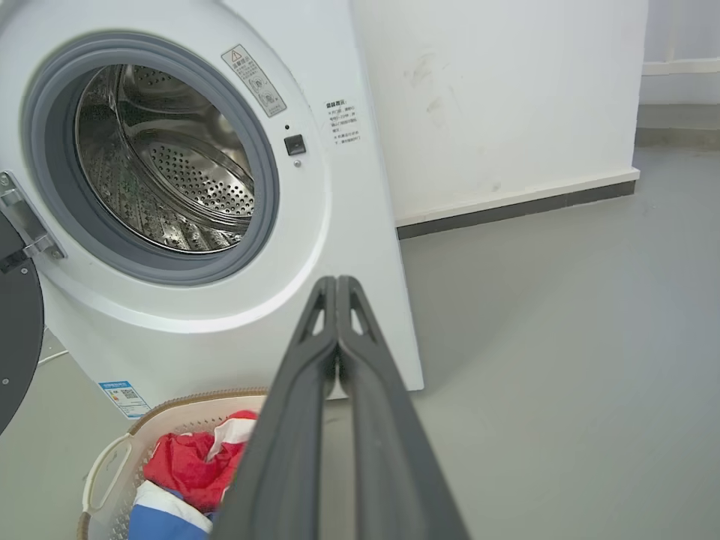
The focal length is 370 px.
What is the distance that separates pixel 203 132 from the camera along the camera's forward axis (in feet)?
2.61

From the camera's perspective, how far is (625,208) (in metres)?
1.05

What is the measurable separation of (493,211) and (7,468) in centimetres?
136.8

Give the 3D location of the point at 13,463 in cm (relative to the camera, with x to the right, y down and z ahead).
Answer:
(-76.8, 43.1, 73.2)

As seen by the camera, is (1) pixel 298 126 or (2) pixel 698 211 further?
(2) pixel 698 211

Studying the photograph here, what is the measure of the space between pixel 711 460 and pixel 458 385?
1.143ft

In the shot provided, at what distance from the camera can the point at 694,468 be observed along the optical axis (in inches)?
19.78

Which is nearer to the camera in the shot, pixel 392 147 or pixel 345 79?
pixel 345 79

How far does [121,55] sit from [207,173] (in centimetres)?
47.5

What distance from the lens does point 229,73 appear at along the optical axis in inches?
15.70

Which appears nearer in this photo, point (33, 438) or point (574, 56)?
point (33, 438)

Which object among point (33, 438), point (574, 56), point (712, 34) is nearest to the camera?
point (33, 438)

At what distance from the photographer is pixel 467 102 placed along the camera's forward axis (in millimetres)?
961

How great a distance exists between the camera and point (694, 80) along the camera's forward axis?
136.5 centimetres

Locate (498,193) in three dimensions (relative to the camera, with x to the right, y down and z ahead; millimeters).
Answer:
(393, -219, 1088)

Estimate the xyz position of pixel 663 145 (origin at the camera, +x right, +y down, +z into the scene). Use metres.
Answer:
(1.051, -0.432, 1.325)

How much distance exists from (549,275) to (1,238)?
1.02 metres

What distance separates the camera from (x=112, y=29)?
37.2 centimetres

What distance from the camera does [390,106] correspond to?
0.97 meters

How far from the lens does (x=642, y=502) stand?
1.587ft

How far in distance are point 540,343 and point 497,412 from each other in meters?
0.18

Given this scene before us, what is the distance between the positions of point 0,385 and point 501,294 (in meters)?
0.91

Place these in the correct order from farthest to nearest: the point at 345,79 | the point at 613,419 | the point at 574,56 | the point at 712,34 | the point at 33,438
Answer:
1. the point at 712,34
2. the point at 574,56
3. the point at 33,438
4. the point at 613,419
5. the point at 345,79
